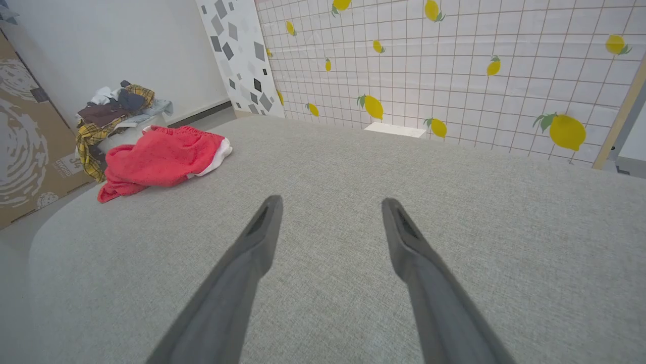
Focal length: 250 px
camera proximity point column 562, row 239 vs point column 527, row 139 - point column 562, row 239
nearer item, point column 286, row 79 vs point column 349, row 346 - point column 349, row 346
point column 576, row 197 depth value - 9.0 in
